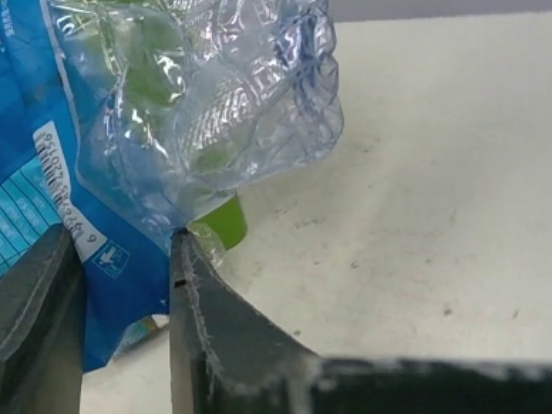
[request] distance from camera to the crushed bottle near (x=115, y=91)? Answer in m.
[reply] Estimated at 0.13 meters.
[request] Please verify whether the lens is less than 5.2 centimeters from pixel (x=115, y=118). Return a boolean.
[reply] False
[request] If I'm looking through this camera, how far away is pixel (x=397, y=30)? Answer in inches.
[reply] I'd estimate 31 inches.
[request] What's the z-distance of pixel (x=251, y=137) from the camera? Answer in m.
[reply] Roughly 0.13 meters.
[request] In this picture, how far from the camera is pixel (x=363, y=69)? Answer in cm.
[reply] Maybe 75 centimeters.
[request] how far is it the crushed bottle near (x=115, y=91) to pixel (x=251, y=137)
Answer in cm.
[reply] Close to 3 centimeters.
